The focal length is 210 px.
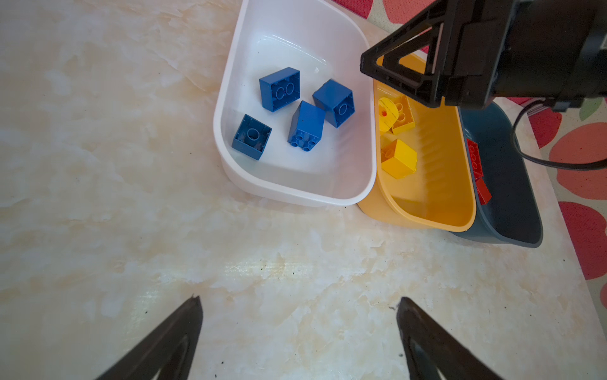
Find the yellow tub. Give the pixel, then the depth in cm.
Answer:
(427,211), 32.3 cm

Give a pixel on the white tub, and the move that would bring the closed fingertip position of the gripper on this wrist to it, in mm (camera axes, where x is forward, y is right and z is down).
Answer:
(226, 98), offset (93, -63, -122)

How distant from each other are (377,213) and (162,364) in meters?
0.234

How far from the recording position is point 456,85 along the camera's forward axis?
0.149m

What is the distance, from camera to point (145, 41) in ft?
0.758

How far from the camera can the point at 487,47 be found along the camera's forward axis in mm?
129

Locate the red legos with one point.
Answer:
(474, 161)

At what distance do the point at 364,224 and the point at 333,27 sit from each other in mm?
252

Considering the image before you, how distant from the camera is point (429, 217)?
1.037ft

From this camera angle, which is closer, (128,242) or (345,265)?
(128,242)

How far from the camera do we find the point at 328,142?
291 millimetres

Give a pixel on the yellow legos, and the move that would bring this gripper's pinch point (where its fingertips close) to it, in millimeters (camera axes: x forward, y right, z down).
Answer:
[399, 157], offset (195, 137, -86)

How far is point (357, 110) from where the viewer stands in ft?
0.887

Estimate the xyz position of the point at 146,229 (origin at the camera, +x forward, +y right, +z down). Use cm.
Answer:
(18.5, -13.3, 3.5)

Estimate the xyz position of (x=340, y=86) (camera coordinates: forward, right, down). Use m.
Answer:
(0.267, 0.052, -0.116)

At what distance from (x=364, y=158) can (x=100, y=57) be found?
0.284 m

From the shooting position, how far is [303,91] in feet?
0.979

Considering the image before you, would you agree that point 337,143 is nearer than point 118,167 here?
No

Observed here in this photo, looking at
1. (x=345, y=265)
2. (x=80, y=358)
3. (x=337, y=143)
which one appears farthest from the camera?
(x=337, y=143)

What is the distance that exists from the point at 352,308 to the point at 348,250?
5.9cm

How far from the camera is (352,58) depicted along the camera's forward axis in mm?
298

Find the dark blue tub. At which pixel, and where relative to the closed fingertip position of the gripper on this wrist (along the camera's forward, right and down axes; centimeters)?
(512, 214), offset (26.9, 36.6, -0.5)
